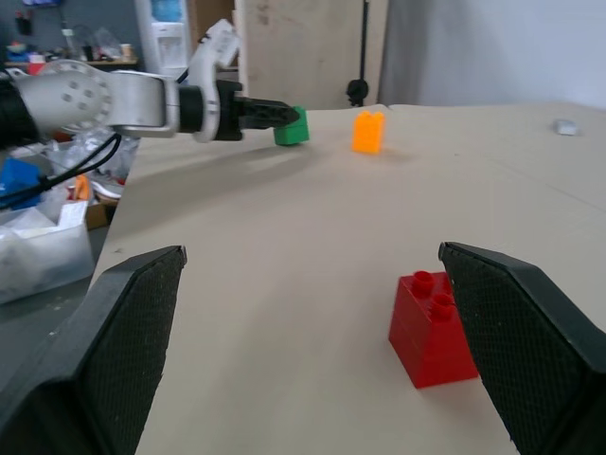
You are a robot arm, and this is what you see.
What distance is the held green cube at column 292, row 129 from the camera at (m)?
0.44 m
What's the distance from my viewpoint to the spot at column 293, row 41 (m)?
1.03 m
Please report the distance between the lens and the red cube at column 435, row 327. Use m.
0.14 m
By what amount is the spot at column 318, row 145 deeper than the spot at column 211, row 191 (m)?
0.12 m
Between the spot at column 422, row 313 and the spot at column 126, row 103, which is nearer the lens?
the spot at column 422, row 313
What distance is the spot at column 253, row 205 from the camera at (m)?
0.32 m
